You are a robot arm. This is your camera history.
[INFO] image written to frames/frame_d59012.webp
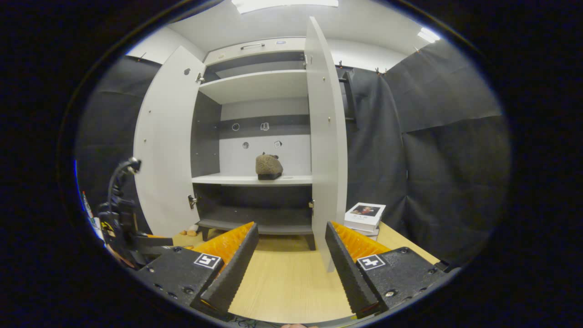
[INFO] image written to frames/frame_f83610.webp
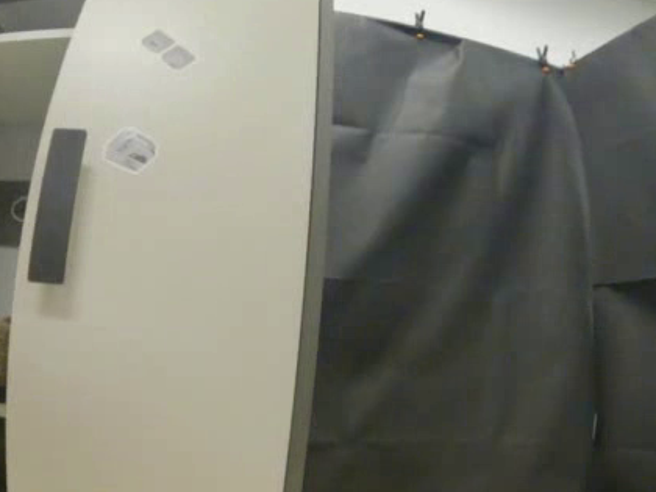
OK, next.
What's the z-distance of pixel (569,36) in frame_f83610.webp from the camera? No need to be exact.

The depth is 130 cm.

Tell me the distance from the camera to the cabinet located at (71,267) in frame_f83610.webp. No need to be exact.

Around 38 cm.

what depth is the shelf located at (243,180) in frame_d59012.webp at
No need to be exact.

45 cm from the camera.

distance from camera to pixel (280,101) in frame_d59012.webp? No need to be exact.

I'd say 70 cm.

